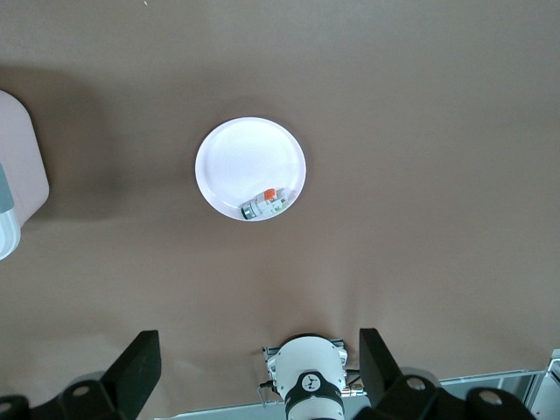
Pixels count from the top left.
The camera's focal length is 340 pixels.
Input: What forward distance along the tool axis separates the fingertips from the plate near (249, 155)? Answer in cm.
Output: 42.1
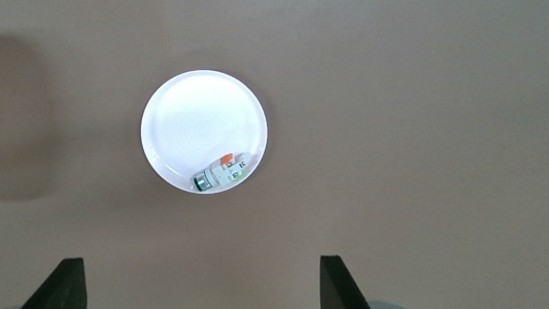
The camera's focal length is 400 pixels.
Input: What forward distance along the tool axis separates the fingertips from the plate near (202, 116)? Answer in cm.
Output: 43.5
